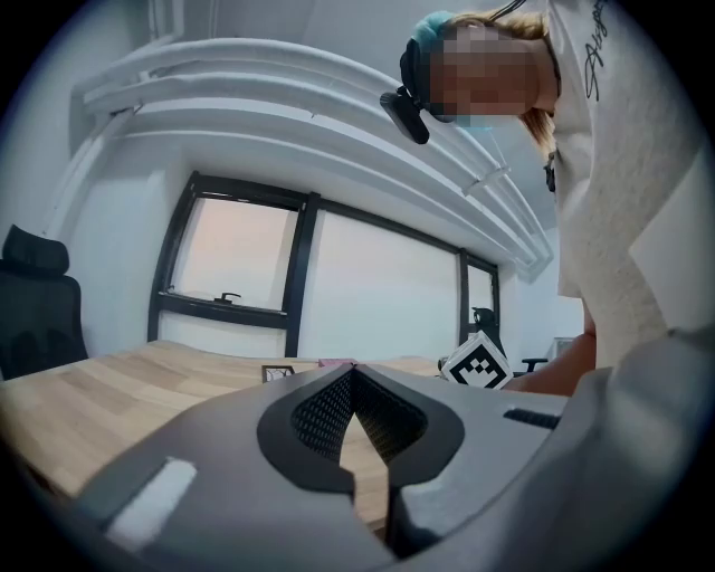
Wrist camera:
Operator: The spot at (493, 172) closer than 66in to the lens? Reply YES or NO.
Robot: YES
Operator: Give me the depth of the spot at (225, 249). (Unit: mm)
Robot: Approx. 948mm
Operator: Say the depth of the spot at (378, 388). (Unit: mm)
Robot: Approx. 73mm
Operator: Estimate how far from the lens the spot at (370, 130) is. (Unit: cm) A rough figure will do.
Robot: Approx. 79cm
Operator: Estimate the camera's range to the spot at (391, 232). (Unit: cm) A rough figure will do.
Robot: Approx. 148cm
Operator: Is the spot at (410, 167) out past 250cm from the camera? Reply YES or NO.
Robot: NO
